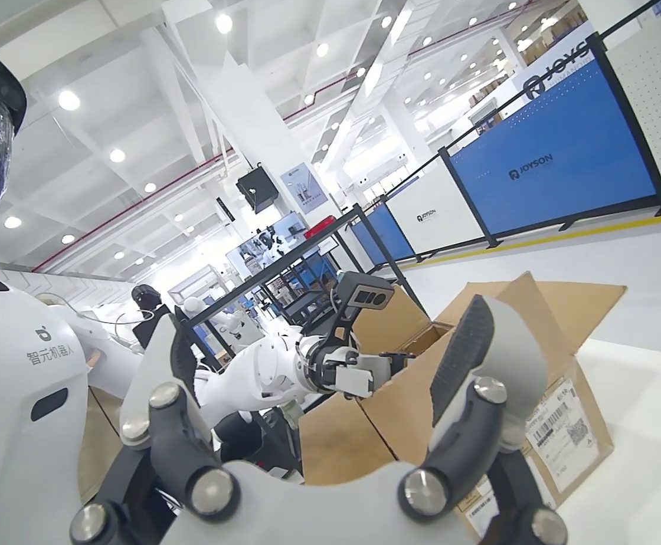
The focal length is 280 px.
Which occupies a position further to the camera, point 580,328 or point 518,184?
point 518,184

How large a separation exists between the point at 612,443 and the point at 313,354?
39.8cm

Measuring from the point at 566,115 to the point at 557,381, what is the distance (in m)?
2.452

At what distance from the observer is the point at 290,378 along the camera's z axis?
15.18 inches

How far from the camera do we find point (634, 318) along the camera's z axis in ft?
3.829

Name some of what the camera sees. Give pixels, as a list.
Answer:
- box (553,387)

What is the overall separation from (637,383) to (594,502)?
0.636 feet

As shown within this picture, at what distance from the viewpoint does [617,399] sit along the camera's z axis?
1.237 feet

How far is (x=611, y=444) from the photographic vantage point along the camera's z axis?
1.063 ft

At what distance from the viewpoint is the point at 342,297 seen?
33.9 cm

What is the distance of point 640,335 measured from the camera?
1.074 meters

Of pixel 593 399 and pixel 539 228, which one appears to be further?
pixel 539 228

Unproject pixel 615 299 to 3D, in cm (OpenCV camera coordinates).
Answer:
(34.7, 3.4, 32.6)

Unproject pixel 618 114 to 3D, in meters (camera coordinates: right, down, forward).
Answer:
(1.811, -0.995, 1.642)

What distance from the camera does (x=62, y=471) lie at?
1.057 ft

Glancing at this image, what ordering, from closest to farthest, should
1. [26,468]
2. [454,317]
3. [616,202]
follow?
[26,468] → [454,317] → [616,202]

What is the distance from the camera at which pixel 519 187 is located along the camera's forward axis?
2.534 metres

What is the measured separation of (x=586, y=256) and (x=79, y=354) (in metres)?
2.513
